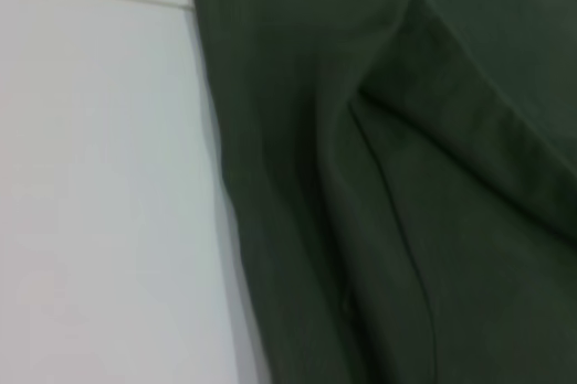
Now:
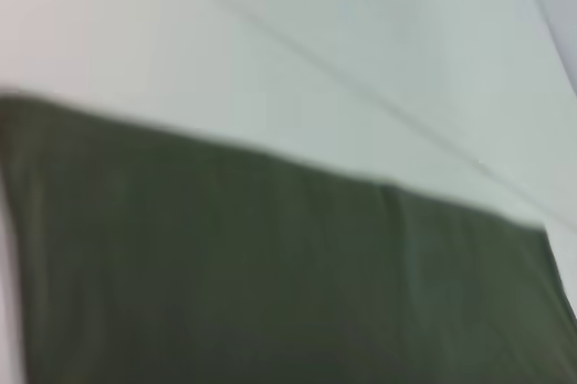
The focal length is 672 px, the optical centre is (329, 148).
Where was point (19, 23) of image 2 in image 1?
[67, 169]
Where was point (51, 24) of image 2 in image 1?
[107, 154]
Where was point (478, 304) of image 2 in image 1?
out of view
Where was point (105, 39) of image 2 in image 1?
[176, 143]
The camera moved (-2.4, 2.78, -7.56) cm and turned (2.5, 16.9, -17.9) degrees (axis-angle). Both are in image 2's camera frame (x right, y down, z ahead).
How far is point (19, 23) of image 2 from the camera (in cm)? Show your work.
Match in image 1: (67, 169)
Lens distortion: small
Corrected for the turn = (67, 169) rotated by (-2.5, -16.9, 17.9) degrees = (-193, 73)
Shift in x = -193 - 19 = -212 px
Pixels from centre = -193 - 329 = -522 px
Depth = (focal length * move right - pixels from centre * move ahead) / shift = (672 * (-2.4) - (-522) * (-7.56)) / (-212) = (-1612.8 - 3946.32) / (-212) = -5559.12 / (-212) = 26.2 cm
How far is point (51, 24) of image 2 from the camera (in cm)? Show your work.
Match in image 1: (107, 154)
Lens distortion: small
Corrected for the turn = (107, 154) rotated by (-2.5, -16.9, 17.9) degrees = (-135, 73)
Shift in x = -135 - 51 = -186 px
Pixels from centre = -135 - 329 = -464 px
Depth = (focal length * move right - pixels from centre * move ahead) / shift = (672 * (-2.4) - (-464) * (-7.56)) / (-186) = (-1612.8 - 3507.84) / (-186) = -5120.64 / (-186) = 27.5 cm
